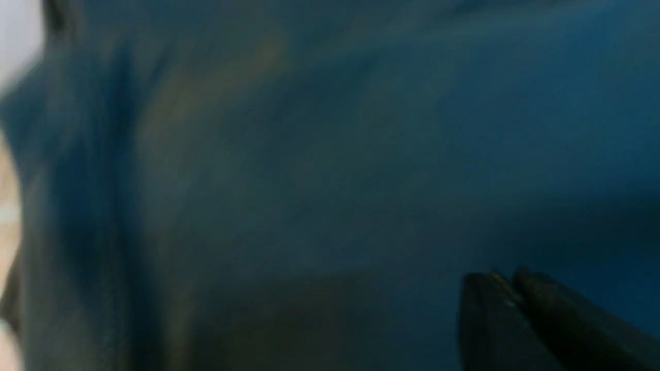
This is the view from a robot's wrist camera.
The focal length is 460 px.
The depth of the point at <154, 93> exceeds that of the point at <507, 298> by 8 cm.
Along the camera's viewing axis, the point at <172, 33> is 18 cm out.
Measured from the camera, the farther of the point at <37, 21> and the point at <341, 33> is the point at <341, 33>.
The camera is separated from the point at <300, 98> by 19 cm.
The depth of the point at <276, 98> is 19 cm.
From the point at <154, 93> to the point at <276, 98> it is 5 cm.
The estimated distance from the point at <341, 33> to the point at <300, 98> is 3 cm.
